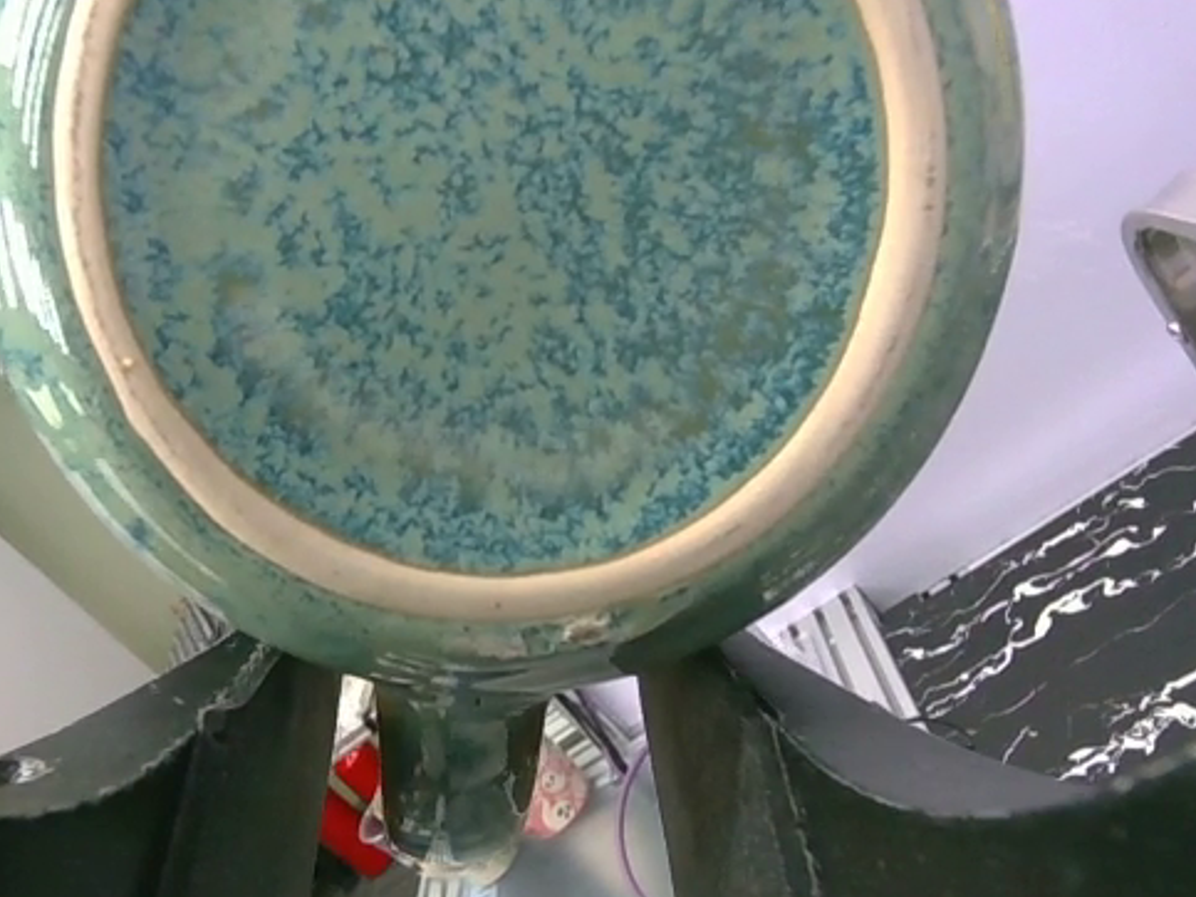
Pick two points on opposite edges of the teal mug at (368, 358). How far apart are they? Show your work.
Real size ≈ 8.6 cm
Edge pixels: (1, 358), (976, 358)
Apparent size = 976 - 1 = 975 px
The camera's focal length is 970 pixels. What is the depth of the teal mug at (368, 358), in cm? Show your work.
Depth = focal length * real size / apparent size = 970 * 8.6 / 975 = 8.6 cm
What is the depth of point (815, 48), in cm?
7.8
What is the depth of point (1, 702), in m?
2.353
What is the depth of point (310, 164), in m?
0.077
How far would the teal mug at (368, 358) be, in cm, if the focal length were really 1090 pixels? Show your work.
Depth = focal length * real size / apparent size = 1090 * 8.6 / 975 = 9.6 cm
